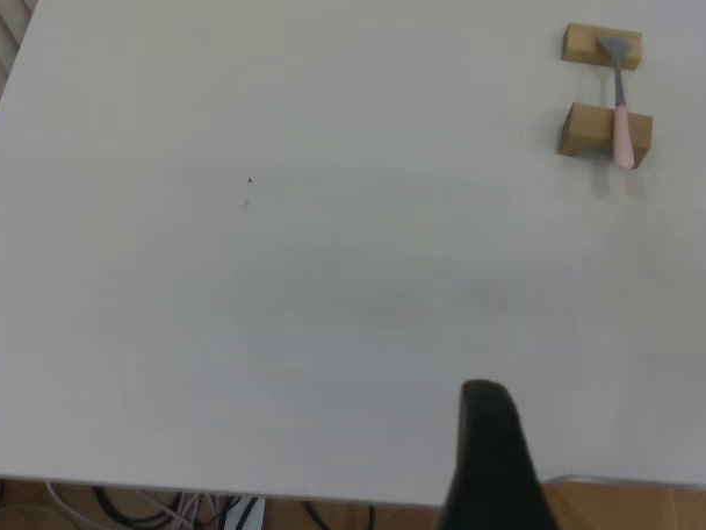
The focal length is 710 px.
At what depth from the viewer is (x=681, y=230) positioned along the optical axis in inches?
21.05

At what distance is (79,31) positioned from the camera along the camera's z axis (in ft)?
2.11

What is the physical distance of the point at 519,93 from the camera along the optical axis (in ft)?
1.97

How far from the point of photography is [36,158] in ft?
1.90

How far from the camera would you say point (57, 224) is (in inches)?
21.59

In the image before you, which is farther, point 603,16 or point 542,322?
point 603,16

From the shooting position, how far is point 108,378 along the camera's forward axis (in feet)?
1.61

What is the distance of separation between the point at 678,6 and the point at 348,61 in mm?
304

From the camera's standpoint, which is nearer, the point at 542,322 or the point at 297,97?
the point at 542,322

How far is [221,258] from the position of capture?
53.2cm

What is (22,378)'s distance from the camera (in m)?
0.49

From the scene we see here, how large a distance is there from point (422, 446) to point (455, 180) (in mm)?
212

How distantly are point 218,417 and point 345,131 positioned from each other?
0.25 m

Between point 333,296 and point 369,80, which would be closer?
point 333,296

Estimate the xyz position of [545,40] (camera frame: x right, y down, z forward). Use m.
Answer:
(0.169, -0.198, 0.628)

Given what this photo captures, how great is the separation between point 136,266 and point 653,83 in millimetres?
447

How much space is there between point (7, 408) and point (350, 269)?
9.81 inches

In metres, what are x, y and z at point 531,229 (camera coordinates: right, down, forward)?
(0.135, -0.027, 0.538)

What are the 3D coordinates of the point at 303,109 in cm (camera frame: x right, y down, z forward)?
(-4.1, -13.0, 59.7)

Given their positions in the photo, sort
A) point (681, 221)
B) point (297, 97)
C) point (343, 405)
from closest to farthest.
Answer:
point (343, 405) → point (681, 221) → point (297, 97)

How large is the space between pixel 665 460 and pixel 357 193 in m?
0.29

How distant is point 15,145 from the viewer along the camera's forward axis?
585 millimetres

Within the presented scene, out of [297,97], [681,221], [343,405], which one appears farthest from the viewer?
[297,97]
